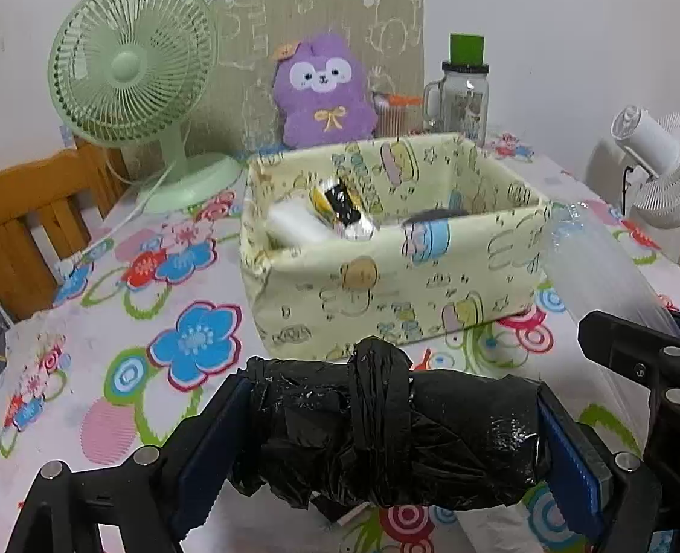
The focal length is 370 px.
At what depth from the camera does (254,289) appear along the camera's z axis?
19.6 cm

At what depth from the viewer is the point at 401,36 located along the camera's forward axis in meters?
0.531

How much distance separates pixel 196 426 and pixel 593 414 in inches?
9.15

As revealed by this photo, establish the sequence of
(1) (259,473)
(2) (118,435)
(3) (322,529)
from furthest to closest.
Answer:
(2) (118,435) > (3) (322,529) > (1) (259,473)

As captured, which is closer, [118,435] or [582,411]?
[582,411]

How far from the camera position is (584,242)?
128 millimetres

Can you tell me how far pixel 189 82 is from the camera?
36.9 cm

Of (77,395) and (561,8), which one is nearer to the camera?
(77,395)

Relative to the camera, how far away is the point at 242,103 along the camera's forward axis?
572 millimetres

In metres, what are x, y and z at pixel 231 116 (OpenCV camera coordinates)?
(-0.193, -0.273, 0.583)

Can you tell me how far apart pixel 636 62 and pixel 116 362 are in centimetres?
109.1

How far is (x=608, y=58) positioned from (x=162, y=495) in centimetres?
95.3

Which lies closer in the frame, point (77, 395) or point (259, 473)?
point (259, 473)

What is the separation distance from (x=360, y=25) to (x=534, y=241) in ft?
1.650

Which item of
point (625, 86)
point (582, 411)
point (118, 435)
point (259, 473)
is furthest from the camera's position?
point (625, 86)

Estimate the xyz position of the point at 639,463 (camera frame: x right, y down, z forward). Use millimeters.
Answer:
(63, 41, 53)

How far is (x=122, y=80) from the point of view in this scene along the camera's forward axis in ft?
1.043

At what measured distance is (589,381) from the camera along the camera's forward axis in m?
0.209

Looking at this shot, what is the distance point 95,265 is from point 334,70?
421 millimetres

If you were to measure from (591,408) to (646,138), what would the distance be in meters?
0.640

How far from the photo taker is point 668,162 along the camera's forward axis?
0.509m

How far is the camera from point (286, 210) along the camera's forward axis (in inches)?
9.69

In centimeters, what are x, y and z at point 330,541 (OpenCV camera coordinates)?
(-1.0, 13.9, 16.0)
